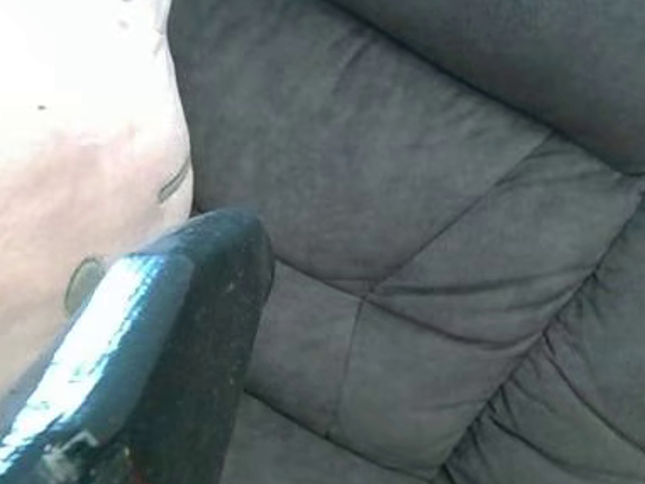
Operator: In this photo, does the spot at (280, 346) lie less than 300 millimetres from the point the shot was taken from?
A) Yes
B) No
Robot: B) No
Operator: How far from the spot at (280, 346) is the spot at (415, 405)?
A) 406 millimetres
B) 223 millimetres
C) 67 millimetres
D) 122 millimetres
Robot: D) 122 millimetres
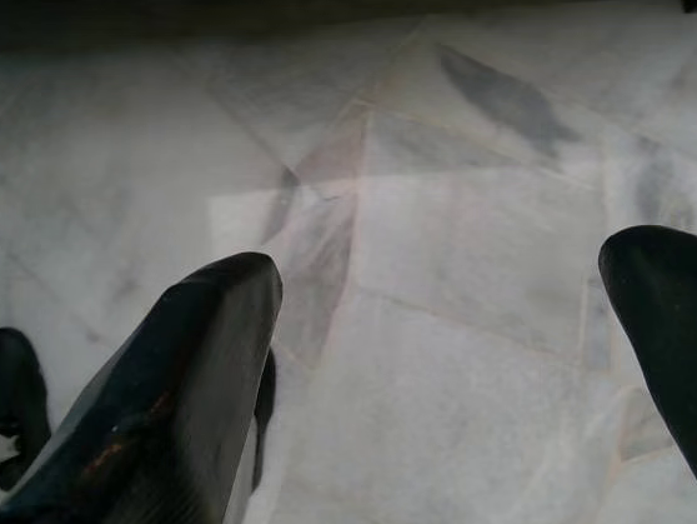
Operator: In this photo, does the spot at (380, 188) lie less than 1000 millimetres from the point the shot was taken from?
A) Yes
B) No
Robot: A) Yes
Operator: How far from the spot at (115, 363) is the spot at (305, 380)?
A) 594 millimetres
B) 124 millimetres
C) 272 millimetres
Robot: A) 594 millimetres
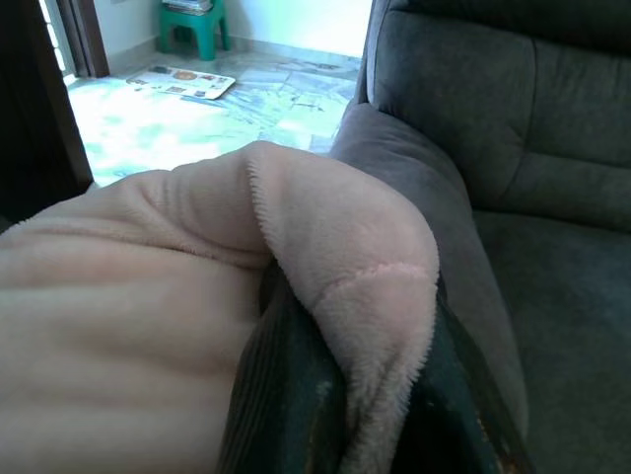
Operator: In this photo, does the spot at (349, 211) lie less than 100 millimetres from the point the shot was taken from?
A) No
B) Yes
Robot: B) Yes
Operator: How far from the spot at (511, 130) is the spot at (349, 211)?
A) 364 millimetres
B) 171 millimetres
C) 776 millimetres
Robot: C) 776 millimetres
